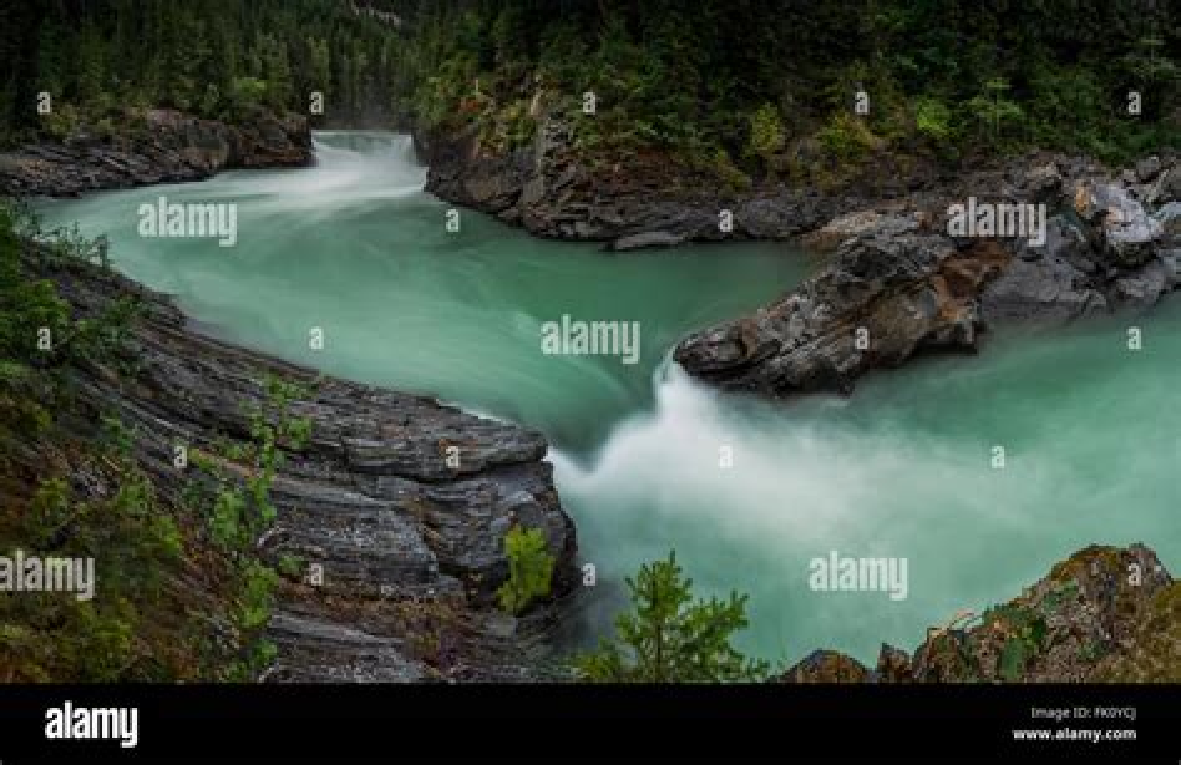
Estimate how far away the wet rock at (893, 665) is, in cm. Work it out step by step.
Edge pixels: (888, 644), (888, 683)
Actual span ≈ 27.8 cm
Span in the image = 683 − 644 = 39 px
Focal length ≈ 970 px
Distance from the camera = focal length × actual span ÷ span in the image = 970 × 27.8 ÷ 39 = 691.4 cm
